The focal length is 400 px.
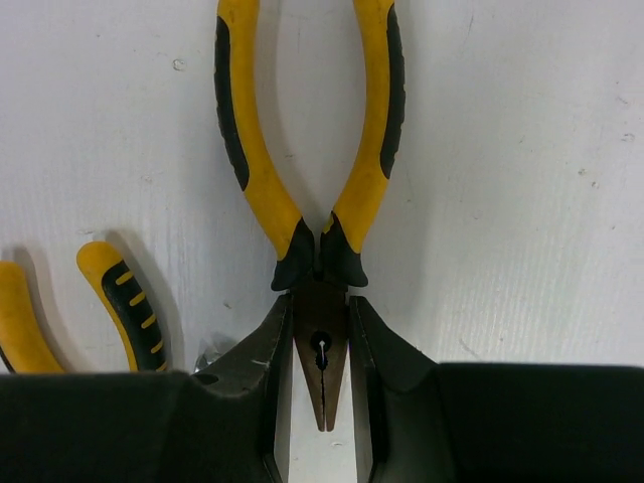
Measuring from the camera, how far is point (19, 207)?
0.14 metres

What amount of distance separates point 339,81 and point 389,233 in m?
0.05

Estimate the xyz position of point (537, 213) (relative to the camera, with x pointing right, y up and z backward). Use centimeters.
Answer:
(7.5, 1.1, -14.0)

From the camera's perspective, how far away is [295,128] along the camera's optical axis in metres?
0.13

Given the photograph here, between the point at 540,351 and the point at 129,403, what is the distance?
0.16 meters

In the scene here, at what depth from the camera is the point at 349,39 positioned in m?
0.12

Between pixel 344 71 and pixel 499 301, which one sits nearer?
pixel 344 71

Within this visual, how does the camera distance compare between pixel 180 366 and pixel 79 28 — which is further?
pixel 180 366

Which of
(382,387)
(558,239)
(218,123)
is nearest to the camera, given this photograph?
(382,387)

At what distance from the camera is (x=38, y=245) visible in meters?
0.14

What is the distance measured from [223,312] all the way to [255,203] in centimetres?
5.1

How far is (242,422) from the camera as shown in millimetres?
57

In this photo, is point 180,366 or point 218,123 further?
point 180,366

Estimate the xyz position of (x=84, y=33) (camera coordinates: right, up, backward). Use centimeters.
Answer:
(-7.7, 6.6, -12.3)

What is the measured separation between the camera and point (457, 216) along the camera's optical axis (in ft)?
0.46

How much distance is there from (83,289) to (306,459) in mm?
115

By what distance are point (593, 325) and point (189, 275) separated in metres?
0.16

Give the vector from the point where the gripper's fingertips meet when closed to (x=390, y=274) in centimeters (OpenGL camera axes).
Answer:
(2.6, 1.2, 0.3)

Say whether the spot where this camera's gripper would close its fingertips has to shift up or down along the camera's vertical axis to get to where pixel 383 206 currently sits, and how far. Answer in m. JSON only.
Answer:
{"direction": "up", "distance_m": 0.036}

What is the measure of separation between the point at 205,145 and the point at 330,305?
0.225 feet

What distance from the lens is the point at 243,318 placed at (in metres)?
0.15

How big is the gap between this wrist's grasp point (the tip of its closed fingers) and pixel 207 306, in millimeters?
43

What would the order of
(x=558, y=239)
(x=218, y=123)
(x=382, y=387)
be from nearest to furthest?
(x=382, y=387) → (x=218, y=123) → (x=558, y=239)

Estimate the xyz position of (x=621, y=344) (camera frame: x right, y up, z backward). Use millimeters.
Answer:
(117, -40, -155)

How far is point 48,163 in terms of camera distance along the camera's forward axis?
0.441ft

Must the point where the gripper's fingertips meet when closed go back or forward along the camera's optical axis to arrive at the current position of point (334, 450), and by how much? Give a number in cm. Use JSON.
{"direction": "forward", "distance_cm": 2.0}

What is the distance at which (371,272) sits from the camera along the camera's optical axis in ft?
0.48
